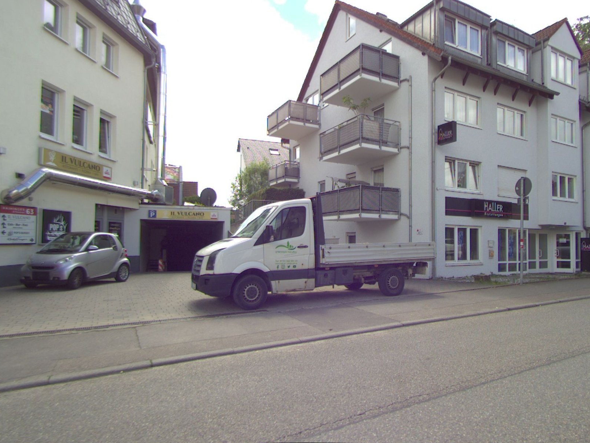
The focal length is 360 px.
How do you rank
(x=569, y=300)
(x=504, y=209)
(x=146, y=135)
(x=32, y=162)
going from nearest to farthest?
1. (x=569, y=300)
2. (x=32, y=162)
3. (x=504, y=209)
4. (x=146, y=135)

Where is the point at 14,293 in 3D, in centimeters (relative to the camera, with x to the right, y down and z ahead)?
(-643, 158, 862)

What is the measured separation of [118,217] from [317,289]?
411 inches

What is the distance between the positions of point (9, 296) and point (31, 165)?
4645 millimetres

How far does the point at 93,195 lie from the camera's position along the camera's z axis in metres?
13.7

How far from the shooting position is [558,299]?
8.34 meters

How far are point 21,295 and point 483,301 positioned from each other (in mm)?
10290

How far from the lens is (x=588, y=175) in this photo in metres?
18.2

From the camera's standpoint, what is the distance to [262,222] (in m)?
7.63

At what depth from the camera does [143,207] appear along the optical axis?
16265 millimetres

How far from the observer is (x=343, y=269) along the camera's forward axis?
8321 mm

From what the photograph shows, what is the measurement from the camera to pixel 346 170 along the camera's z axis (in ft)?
59.5

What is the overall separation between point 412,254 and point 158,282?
283 inches

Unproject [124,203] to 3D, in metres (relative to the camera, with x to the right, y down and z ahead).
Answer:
(-7.05, -0.71, 15.39)

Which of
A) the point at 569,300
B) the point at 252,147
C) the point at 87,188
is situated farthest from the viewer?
the point at 252,147

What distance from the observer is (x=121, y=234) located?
52.2 ft

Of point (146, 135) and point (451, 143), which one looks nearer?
point (451, 143)

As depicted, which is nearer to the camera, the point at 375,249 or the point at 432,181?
the point at 375,249

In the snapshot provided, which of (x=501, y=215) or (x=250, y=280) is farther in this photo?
(x=501, y=215)

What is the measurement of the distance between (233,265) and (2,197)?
7.55 m

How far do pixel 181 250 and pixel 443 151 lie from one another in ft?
113

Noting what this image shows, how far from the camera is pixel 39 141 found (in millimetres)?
11491

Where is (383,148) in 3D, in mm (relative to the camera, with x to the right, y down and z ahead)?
(3606, -2839, 14619)
